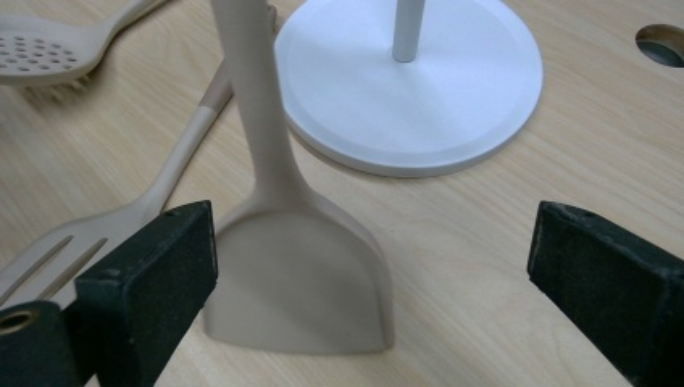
Judging by depth only, is the point at (631, 210) nearer to the viewer than the blade at (299, 279)? Return JSON.
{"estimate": false}
Judging by depth only, is the point at (465, 183) nearer to the viewer than the point at (155, 31)? Return JSON.
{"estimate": true}
Judging by depth only, is the point at (365, 105) nearer to the viewer than the point at (539, 231)? Return JSON.
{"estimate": false}
Judging by depth only, is the point at (437, 305) nearer to the viewer than the point at (476, 168)? Return JSON.
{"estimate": true}
